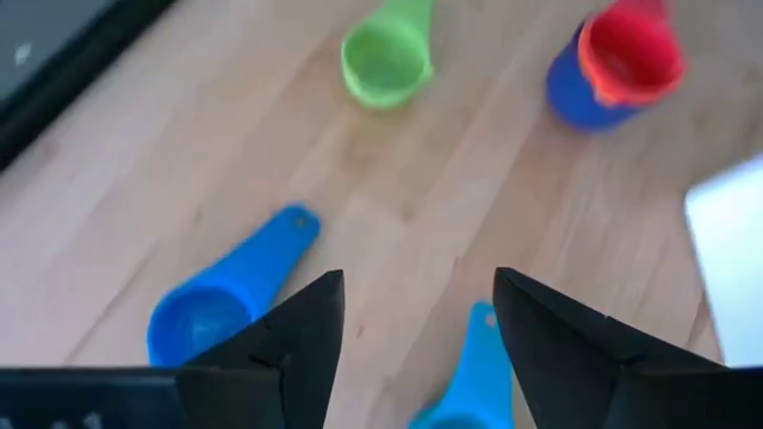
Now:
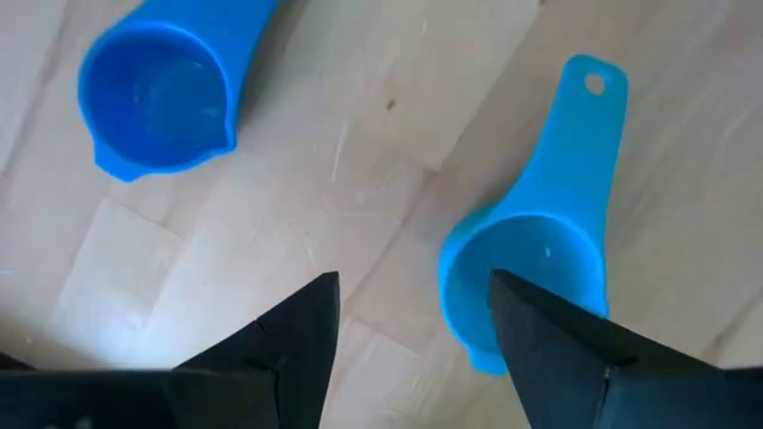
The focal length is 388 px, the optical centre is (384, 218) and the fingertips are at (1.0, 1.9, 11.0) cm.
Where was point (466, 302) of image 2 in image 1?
out of view
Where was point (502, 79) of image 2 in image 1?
[433, 313]
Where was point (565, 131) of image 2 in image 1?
[475, 351]
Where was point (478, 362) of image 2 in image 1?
out of view
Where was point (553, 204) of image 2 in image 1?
[475, 406]
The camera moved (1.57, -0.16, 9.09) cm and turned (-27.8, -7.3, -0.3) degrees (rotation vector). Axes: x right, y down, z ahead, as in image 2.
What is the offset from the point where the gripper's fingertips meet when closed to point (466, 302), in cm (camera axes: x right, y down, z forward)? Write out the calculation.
Match in image 1: out of view, so can't triangulate
Estimated depth ≈ 17.3 cm
Right of the camera = (x - centre x) * depth / focal length = (466 - 384) * 17.3 / 388 = 3.7 cm
Down from the camera = (y - centre y) * depth / focal length = (302 - 218) * 17.3 / 388 = 3.7 cm
From the fingertips = (right, down, depth) - fingertips = (3.7, 3.7, 17.3) - (1.0, 1.9, 11.0) = (2.7, 1.8, 6.3) cm
Between the fingers? no
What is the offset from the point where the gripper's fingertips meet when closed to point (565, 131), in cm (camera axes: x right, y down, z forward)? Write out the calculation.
Match in image 1: (475, 351)
Lens distortion: small
Without the rotation = (475, 351) rotated by (27.8, 7.3, 0.3) degrees = (524, 159)
Shift in x = 524 - 565 = -41 px
Pixels from centre = 524 - 384 = 140 px
Depth = (focal length * move right - pixels from centre * move ahead) / shift = (388 * 1.57 - 140 * 9.09) / (-41) = (609.16 - 1272.6) / (-41) = -663.44 / (-41) = 16.2 cm
Right of the camera = (x - centre x) * depth / focal length = (565 - 384) * 16.2 / 388 = 7.6 cm
Down from the camera = (y - centre y) * depth / focal length = (131 - 218) * 16.2 / 388 = -3.6 cm
From the fingertips = (right, down, depth) - fingertips = (7.6, -3.6, 16.2) - (1.0, 1.9, 11.0) = (6.6, -5.5, 5.2) cm
Between the fingers? no
